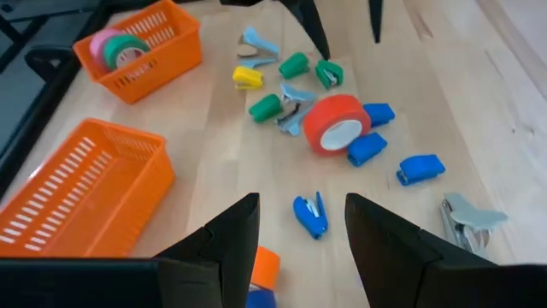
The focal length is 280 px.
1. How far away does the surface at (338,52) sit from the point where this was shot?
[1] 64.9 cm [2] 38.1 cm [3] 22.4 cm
2
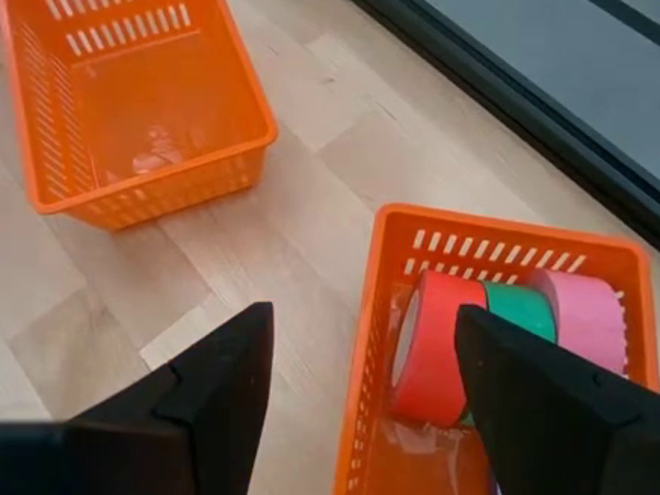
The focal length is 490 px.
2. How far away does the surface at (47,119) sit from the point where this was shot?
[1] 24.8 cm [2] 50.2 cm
1
